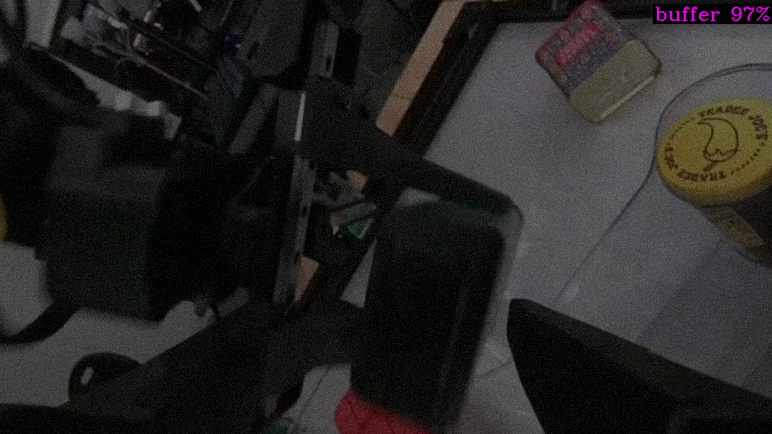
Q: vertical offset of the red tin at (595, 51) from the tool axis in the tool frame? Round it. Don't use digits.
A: eight centimetres up
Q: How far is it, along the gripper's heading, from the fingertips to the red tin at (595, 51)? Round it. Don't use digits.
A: twenty-nine centimetres
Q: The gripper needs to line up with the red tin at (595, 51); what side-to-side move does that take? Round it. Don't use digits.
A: nineteen centimetres to the right
